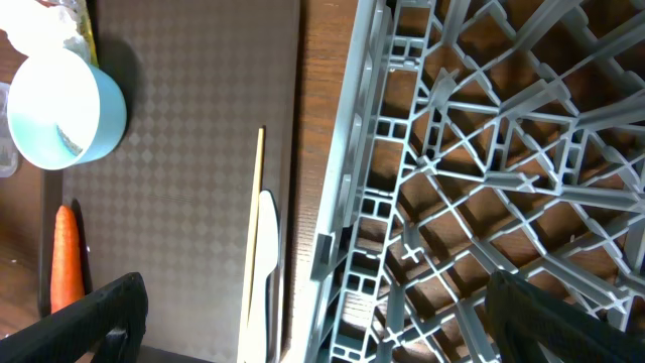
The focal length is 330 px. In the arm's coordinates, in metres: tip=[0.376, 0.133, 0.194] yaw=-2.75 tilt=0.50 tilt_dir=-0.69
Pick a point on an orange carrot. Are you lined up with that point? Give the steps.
Orange carrot: at (66, 292)
Going straight down, the gripper lands at: (377, 222)
Error right in the image ~ -0.332 m
Error up in the image ~ -0.088 m
Image right, in the arm's axes = (cos(yaw), sin(yaw)) = (cos(-2.75), sin(-2.75)) = (-0.924, -0.382)
Image up, in the arm's axes = (-sin(yaw), cos(yaw)) = (0.382, -0.924)
Move = error right * image right + error up * image up = -0.332 * (-0.924, -0.382) + (-0.088) * (0.382, -0.924) = (0.273, 0.208) m
New position = tip + move = (0.376, 0.133) + (0.273, 0.208) = (0.649, 0.341) m
Distance to move = sqrt(0.273**2 + 0.208**2) = 0.343 m
Lined up (within 0.02 m)? 0.343 >= 0.02, so no
